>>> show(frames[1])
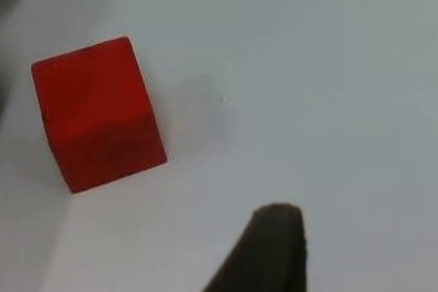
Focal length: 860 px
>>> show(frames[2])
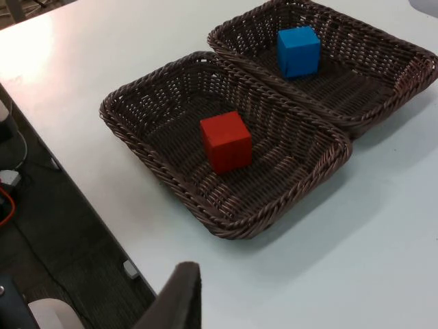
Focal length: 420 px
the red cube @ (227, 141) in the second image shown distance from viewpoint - 47.7 cm
